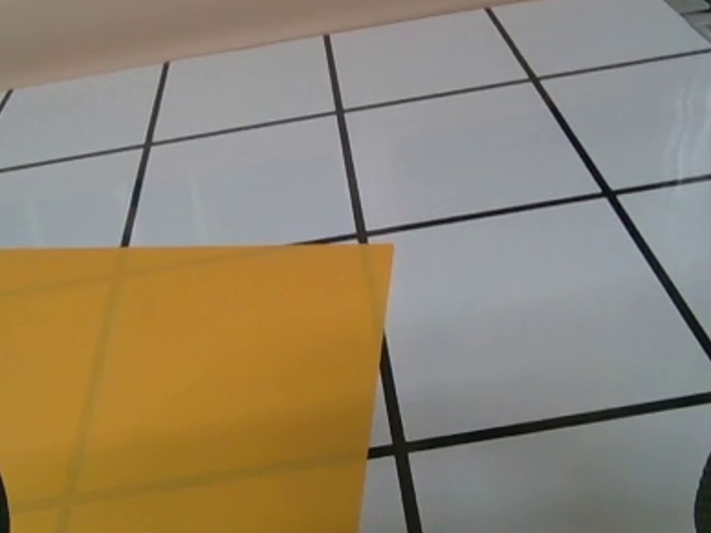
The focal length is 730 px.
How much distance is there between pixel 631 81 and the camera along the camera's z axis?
14.00 inches

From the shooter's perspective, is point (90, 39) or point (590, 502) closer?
point (590, 502)

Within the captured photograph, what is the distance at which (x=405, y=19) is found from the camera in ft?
1.545

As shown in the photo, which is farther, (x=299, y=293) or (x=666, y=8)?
(x=666, y=8)

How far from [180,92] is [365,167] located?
0.141m

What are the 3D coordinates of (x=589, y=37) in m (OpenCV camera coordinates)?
(0.129, -0.127, 0.395)

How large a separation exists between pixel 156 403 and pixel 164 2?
0.983 feet

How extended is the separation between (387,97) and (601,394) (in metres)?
0.204

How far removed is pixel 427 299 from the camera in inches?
10.32

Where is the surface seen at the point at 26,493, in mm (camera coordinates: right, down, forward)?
(-100, 69, 221)

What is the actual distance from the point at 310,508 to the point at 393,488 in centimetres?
2.4

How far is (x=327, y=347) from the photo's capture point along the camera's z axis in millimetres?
251

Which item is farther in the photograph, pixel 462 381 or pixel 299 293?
pixel 299 293

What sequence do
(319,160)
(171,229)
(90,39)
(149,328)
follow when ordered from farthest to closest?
1. (90,39)
2. (319,160)
3. (171,229)
4. (149,328)

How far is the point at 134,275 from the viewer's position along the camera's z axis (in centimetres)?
29.1

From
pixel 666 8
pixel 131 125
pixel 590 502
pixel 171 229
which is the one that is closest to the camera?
pixel 590 502

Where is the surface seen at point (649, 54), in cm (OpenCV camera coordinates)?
(15.3, -11.1, 37.3)

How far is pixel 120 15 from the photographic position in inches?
17.60

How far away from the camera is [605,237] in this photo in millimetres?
275

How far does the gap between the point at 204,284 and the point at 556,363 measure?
134 millimetres

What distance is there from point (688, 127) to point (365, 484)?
221 millimetres

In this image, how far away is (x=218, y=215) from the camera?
1.035 feet

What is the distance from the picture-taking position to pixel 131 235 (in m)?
0.312
